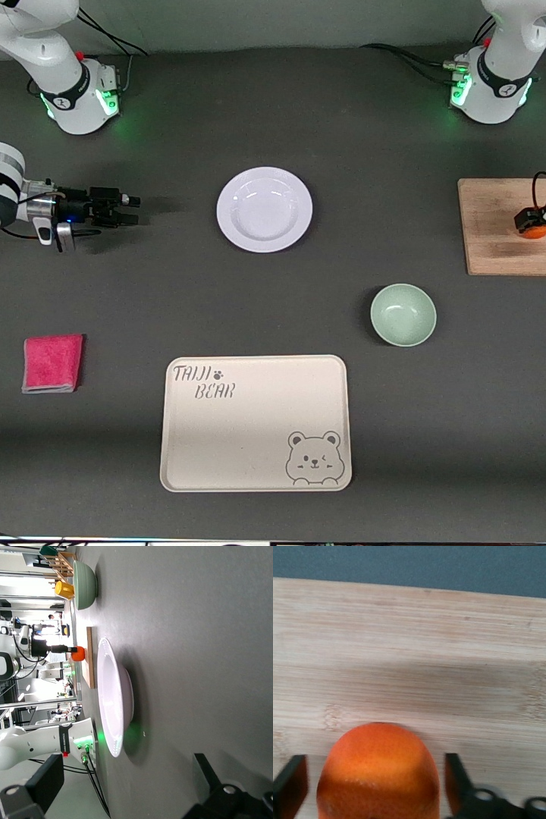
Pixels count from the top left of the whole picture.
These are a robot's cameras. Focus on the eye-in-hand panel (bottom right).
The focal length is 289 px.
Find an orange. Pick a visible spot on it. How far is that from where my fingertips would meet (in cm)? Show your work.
Where the fingertips would meet: at (376, 777), depth ≈ 16.4 cm
Orange: at (378, 784), depth ≈ 13.5 cm
Ahead = object depth - fingertip depth = 13.5 - 16.4 = -2.9 cm
Right of the fingertips ≈ 0.3 cm
Down from the fingertips ≈ -0.8 cm
Total distance = sqrt(ahead^2 + right^2 + down^2) = sqrt((-2.9)^2 + 0.3^2 + (-0.8)^2) = 3.0 cm
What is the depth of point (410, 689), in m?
0.175
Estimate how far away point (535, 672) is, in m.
0.170
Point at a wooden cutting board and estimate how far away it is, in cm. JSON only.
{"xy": [400, 665], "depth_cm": 17.2}
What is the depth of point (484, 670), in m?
0.171
